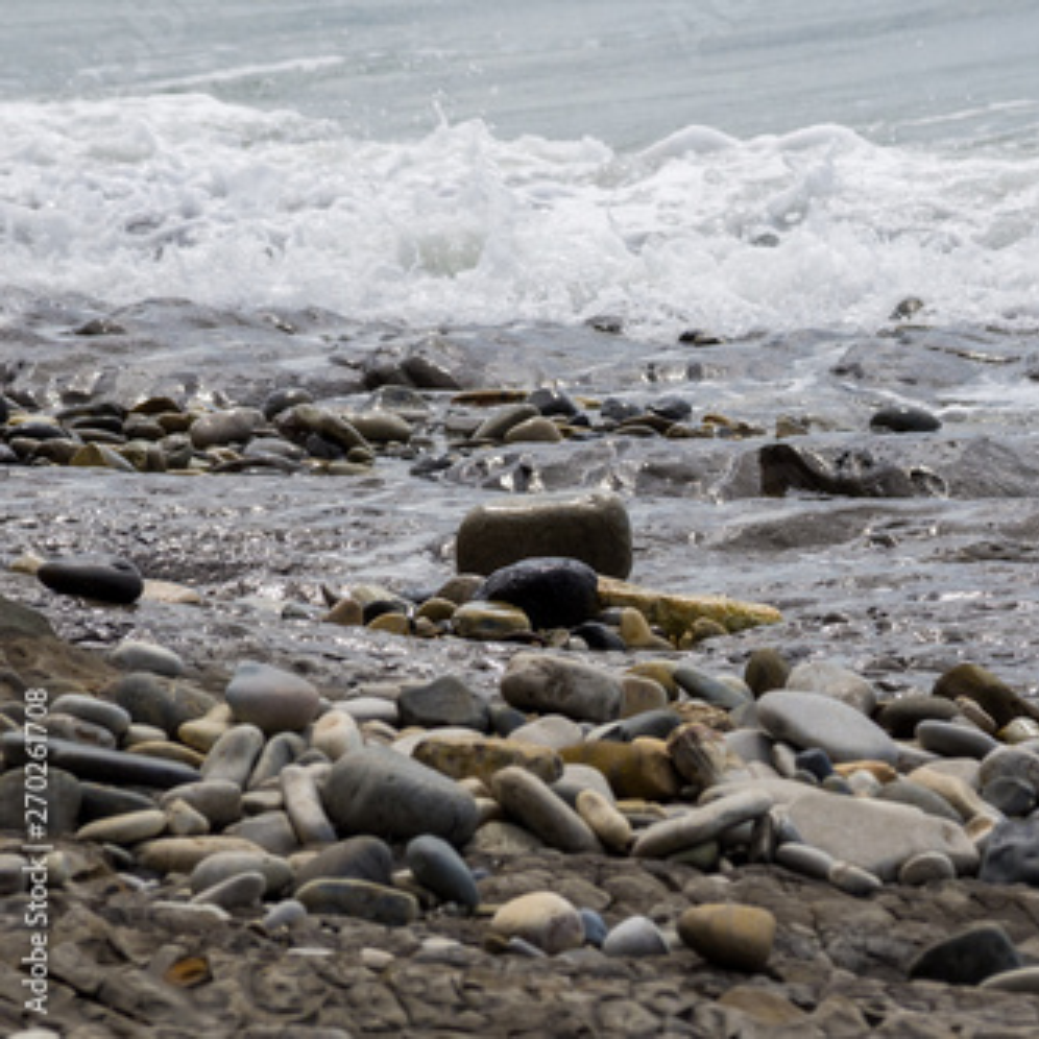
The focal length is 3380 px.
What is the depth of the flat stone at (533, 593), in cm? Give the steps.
Edges: (480, 593), (599, 593)
Physical size: about 28.9 cm
Apparent size = 599 - 480 = 119 px
Depth = focal length * physical size / apparent size = 3380 * 28.9 / 119 = 820.9 cm
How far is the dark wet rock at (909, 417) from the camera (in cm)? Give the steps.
Edges: (869, 419), (941, 423)
Physical size: about 28.8 cm
Apparent size = sqrt((941 - 869)^2 + (423 - 419)^2) = 72 px
Depth = focal length * physical size / apparent size = 3380 * 28.8 / 72 = 1352.0 cm
